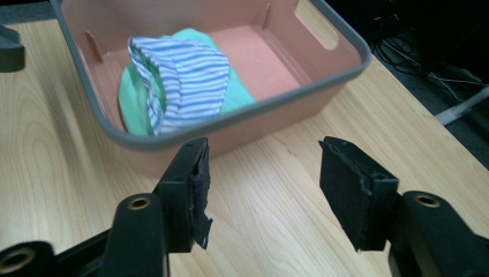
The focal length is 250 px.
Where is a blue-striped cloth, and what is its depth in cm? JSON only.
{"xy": [190, 66], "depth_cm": 27.8}
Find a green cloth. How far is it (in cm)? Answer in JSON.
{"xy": [133, 94], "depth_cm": 27.0}
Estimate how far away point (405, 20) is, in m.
1.60
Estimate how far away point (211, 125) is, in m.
0.18
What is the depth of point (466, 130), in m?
1.37
